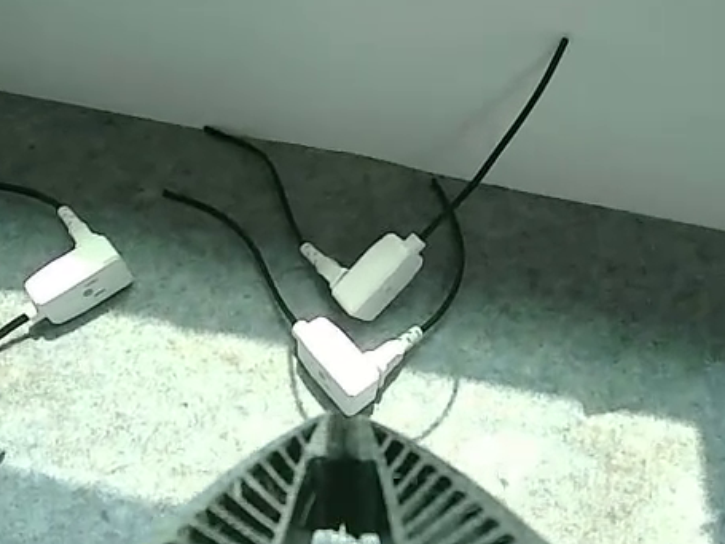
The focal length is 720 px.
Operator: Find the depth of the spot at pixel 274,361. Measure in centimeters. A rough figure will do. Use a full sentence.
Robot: The spot at pixel 274,361 sits 41 cm from the camera.
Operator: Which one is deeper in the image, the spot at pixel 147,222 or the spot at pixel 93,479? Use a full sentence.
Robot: Of the two, the spot at pixel 93,479 and the spot at pixel 147,222, the farther is the spot at pixel 147,222.
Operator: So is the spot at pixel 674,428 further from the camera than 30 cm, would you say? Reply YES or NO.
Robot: YES
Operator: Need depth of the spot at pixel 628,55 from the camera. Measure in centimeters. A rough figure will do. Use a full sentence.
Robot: The distance from the camera to the spot at pixel 628,55 is 38 cm.
